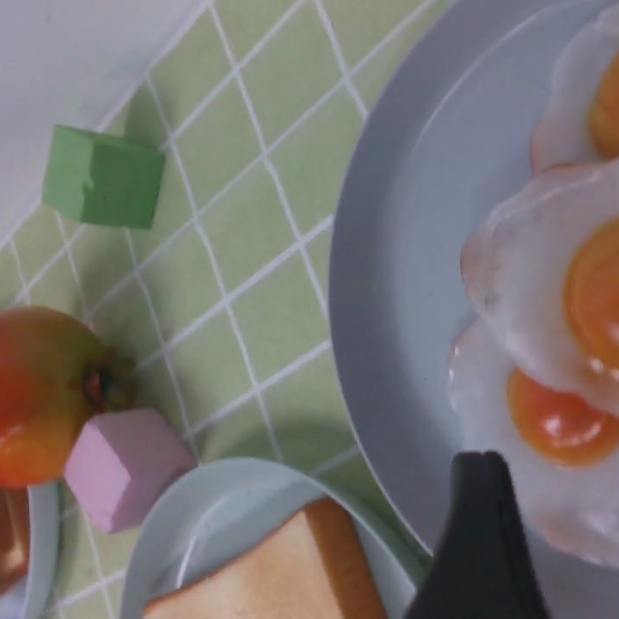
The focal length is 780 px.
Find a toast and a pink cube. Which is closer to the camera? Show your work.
Toast: at (301, 579), depth ≈ 27.4 cm
Pink cube: at (129, 458), depth ≈ 32.0 cm
Comparison: 27.4 < 32.0
Answer: toast
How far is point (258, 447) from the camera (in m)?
0.32
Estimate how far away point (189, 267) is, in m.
0.34
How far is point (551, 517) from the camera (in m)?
0.23
